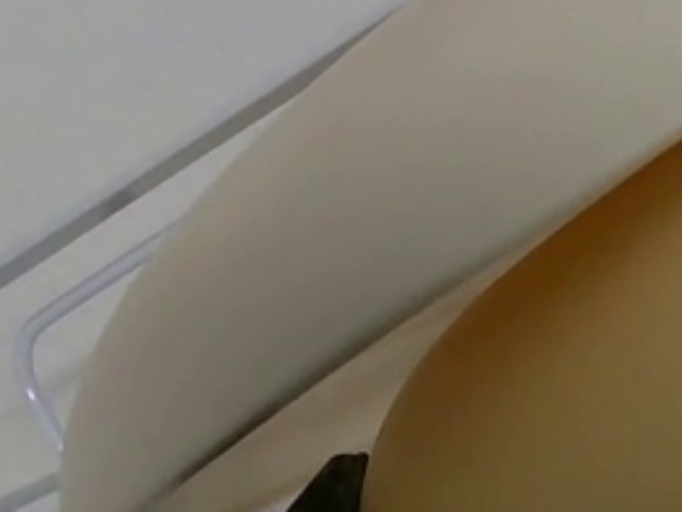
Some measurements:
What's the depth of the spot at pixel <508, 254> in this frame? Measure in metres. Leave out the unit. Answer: 0.076
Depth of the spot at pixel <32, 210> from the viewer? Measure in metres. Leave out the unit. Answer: 0.291
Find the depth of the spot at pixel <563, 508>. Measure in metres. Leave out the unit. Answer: 0.083
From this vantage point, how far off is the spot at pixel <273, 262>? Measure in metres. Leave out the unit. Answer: 0.089
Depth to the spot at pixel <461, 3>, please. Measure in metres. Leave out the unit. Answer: 0.084
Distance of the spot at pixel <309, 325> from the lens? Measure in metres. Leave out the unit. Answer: 0.086
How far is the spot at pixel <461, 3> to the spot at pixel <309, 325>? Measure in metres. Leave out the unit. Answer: 0.029
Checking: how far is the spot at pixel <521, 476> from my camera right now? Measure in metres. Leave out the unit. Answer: 0.087
